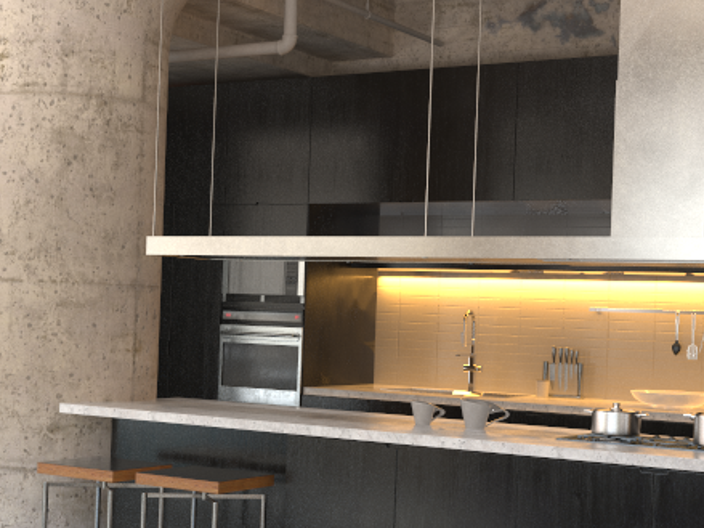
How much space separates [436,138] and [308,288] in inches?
52.5

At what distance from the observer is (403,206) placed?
9.46 meters

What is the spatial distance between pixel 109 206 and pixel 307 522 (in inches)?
79.4

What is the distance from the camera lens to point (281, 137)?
962 centimetres

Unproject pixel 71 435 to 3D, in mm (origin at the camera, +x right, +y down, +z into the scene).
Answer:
(-1414, 865, 7062)

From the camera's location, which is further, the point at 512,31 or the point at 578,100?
the point at 512,31

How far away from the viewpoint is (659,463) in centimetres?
547

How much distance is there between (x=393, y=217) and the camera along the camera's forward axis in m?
10.3

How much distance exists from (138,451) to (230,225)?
2979 millimetres

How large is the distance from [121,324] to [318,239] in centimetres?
133

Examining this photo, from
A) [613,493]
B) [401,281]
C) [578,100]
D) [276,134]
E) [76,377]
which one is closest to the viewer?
[613,493]

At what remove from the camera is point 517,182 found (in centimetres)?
878

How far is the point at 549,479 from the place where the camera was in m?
5.67

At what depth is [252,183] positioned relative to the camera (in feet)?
31.9

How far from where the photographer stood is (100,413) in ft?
22.3

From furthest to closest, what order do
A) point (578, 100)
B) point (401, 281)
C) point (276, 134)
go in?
1. point (401, 281)
2. point (276, 134)
3. point (578, 100)

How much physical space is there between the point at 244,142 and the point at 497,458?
4.50m

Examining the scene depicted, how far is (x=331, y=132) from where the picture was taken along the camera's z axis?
9.44 meters

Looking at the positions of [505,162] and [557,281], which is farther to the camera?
[557,281]

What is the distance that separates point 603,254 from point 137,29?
2.82 meters

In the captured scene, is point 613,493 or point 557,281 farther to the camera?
point 557,281

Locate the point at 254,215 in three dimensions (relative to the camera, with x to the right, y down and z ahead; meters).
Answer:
(-0.67, -0.33, 9.70)

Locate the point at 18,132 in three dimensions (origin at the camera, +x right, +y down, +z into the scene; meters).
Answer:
(-1.69, -0.67, 7.10)
